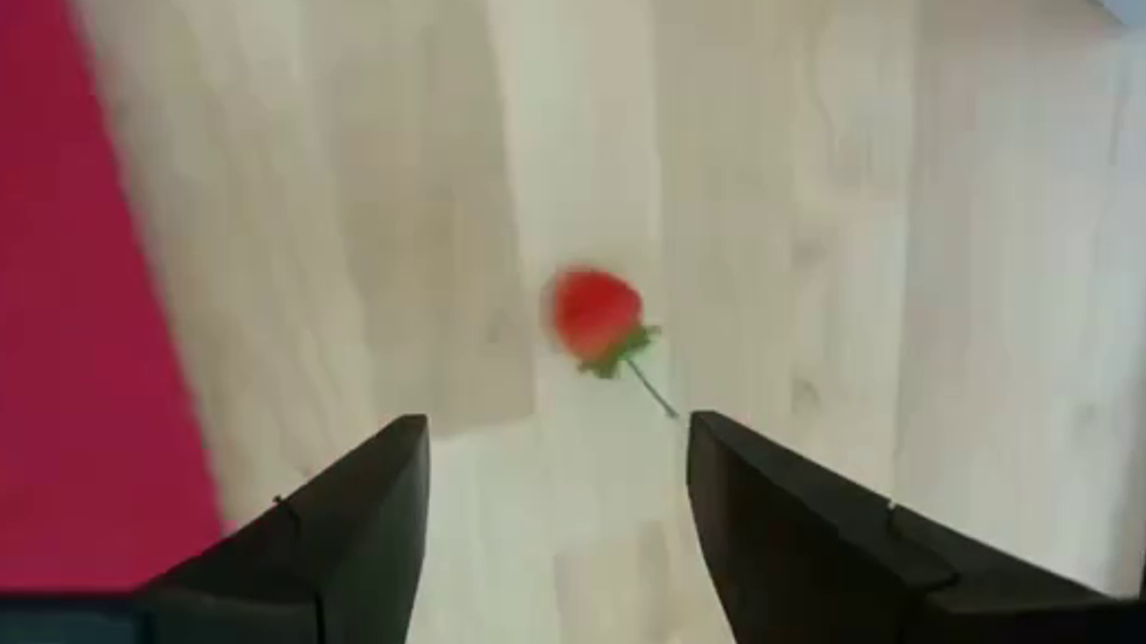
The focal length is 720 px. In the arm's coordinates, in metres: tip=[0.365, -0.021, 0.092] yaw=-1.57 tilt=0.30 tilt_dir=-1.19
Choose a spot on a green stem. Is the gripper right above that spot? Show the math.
Green stem: pixel (596, 315)
Spot straight below the gripper: (427, 302)
Offset right in the image ≈ 0.048 m
Offset up in the image ≈ -0.005 m
Image right, in the arm's axes = (cos(yaw), sin(yaw)) = (cos(-1.57), sin(-1.57)) = (0.001, -1.000)
Image up, in the arm's axes = (-sin(yaw), cos(yaw)) = (1.000, 0.001)
Move = offset right * image right + offset up * image up = 0.048 * (0.001, -1.000) + (-0.005) * (1.000, 0.001) = (-0.005, -0.048) m
Goal = tip + move = (0.365, -0.021) + (-0.005, -0.048) = (0.360, -0.069) m
Length of the move = sqrt((-0.005)^2 + (-0.048)^2) = 0.048 m
Lined up (within 0.02 m)? 0.048 >= 0.02, so no
